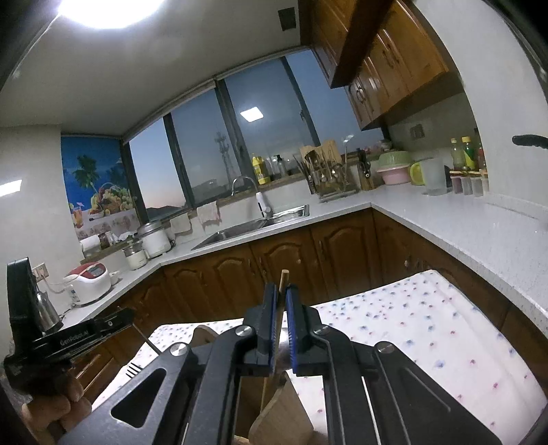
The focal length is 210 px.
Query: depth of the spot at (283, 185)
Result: 1.61 m.
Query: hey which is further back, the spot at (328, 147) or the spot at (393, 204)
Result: The spot at (328, 147).
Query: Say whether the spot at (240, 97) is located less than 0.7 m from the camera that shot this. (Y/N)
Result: N.
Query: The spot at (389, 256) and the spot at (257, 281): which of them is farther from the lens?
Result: The spot at (257, 281).
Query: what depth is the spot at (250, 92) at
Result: 1.63 m.
